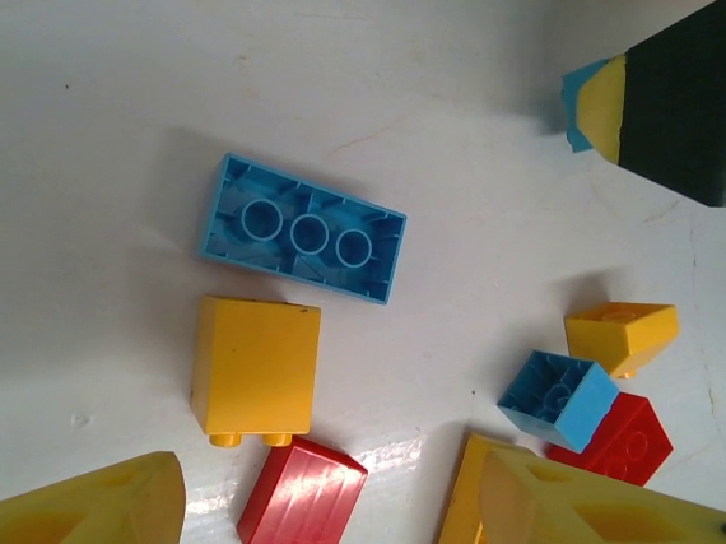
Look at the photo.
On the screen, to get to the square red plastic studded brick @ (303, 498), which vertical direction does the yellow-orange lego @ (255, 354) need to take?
down
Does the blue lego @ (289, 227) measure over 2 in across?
no
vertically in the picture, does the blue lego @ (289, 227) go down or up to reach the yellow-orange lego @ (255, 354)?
down
